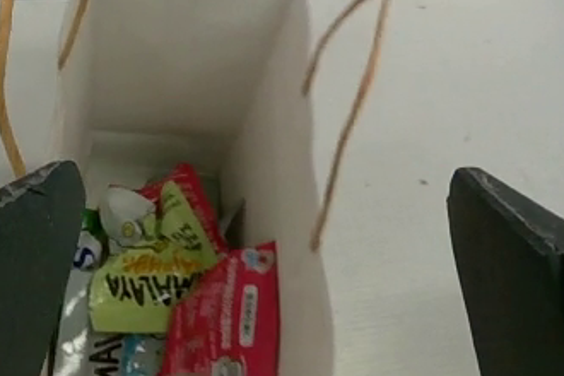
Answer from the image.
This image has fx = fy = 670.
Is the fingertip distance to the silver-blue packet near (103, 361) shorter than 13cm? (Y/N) N
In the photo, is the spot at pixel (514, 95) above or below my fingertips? above
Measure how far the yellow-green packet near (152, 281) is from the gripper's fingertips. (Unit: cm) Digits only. 28.9
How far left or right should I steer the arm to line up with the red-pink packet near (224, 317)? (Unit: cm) left: 2.8
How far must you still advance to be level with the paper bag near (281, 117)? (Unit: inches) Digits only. 5.5
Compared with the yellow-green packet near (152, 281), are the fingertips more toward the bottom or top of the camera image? top
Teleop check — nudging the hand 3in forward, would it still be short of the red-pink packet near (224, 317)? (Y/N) N
